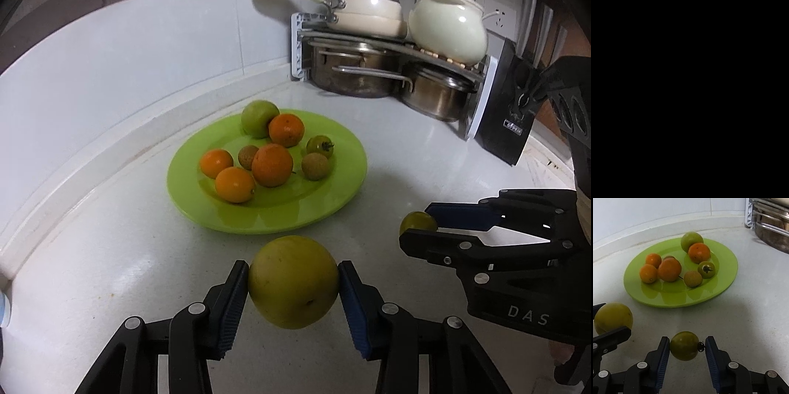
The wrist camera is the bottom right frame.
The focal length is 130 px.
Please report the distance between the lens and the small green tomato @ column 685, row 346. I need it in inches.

Approximately 4.5in.

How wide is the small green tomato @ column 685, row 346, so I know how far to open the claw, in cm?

Approximately 2.9cm.

